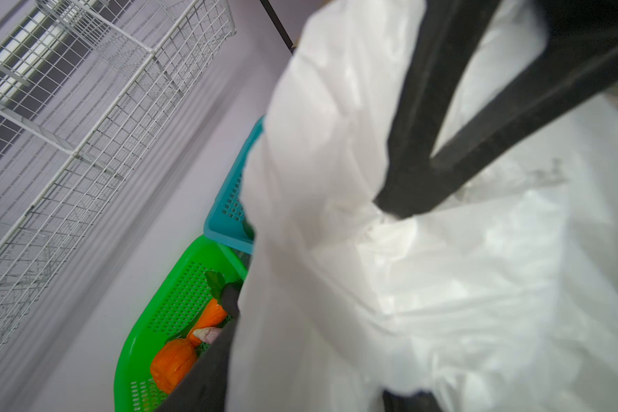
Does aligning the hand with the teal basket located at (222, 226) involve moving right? no
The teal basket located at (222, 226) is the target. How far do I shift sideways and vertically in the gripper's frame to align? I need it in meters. left by 0.145m, down by 0.146m
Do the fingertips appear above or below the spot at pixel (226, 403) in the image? above
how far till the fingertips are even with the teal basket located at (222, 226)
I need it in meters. 0.303m
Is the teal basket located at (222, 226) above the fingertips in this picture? yes
